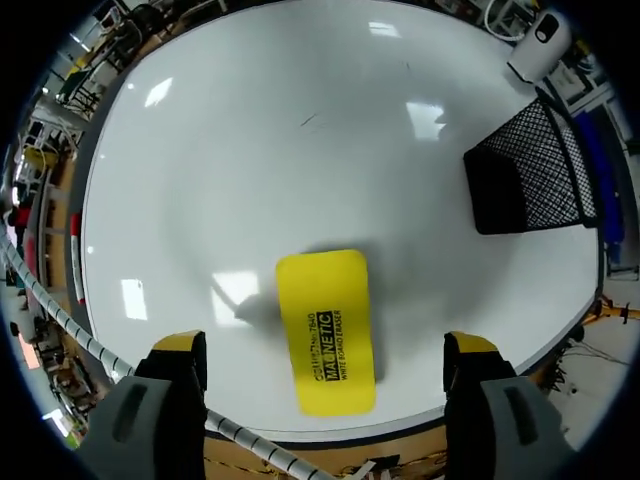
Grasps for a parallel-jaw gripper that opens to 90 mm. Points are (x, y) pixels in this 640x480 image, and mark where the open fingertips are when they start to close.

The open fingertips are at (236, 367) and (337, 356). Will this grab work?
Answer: No

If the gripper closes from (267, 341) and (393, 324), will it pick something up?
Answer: Yes

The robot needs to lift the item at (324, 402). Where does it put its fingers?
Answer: [[276, 339], [383, 328]]

